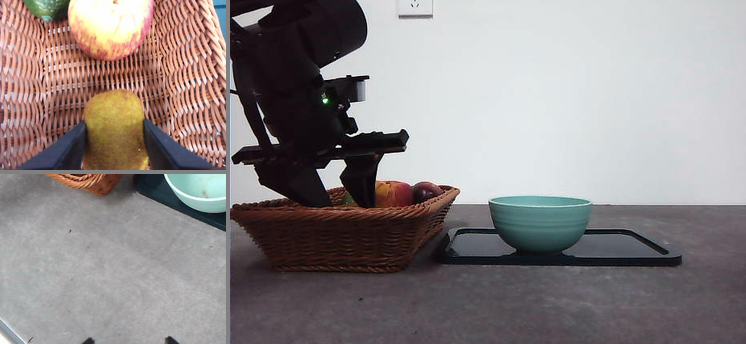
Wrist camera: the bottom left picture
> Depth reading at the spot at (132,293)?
about 34.8 centimeters
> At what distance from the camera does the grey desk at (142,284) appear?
about 34.9 centimeters
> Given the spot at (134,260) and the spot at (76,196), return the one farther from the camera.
the spot at (76,196)
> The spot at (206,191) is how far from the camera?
about 37.1 centimeters
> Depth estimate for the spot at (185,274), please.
about 33.6 centimeters
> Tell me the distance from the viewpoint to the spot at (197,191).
about 37.3 centimeters
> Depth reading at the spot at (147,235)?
about 37.9 centimeters
